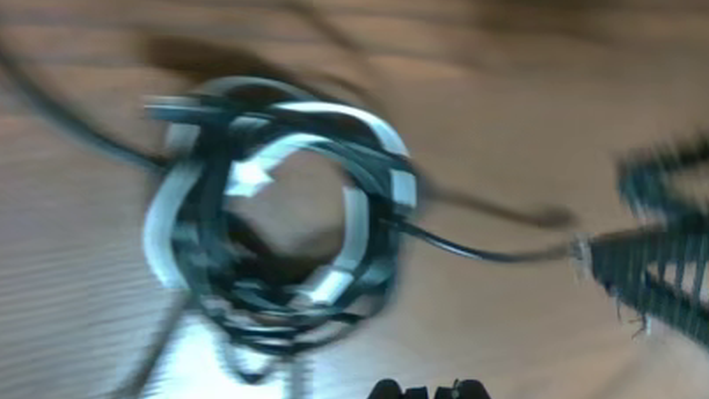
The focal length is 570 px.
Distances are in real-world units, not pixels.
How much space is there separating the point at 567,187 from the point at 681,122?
9.8 centimetres

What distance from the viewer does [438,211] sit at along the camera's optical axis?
29.2cm

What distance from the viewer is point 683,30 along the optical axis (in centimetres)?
33.1

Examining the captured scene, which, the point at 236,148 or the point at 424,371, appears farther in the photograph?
the point at 424,371

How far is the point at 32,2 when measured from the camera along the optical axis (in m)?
0.227

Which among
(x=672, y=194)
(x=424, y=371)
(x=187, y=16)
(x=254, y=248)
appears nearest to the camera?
(x=672, y=194)

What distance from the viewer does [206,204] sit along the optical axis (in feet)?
0.811

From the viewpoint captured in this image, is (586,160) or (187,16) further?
(586,160)

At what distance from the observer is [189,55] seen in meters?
0.245

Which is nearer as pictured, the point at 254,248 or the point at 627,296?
the point at 627,296

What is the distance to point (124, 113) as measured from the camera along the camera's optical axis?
0.241m

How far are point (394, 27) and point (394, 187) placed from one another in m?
0.076

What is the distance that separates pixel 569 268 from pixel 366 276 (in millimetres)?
127

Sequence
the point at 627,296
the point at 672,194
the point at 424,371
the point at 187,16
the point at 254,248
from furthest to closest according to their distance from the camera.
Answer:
the point at 424,371 → the point at 254,248 → the point at 187,16 → the point at 672,194 → the point at 627,296

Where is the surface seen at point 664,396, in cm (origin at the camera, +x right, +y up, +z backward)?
(21.3, -13.6, -36.6)

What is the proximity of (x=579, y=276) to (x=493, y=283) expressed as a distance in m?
0.061

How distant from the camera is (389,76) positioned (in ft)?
0.899

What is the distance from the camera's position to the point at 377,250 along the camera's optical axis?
0.928ft

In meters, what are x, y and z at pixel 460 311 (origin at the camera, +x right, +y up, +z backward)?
(0.057, -0.061, -0.303)

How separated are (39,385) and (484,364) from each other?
0.690 feet

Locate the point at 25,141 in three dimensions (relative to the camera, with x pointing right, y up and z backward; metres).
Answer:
(-0.122, 0.022, -0.231)

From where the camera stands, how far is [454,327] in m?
0.304

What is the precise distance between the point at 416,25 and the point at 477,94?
0.155ft
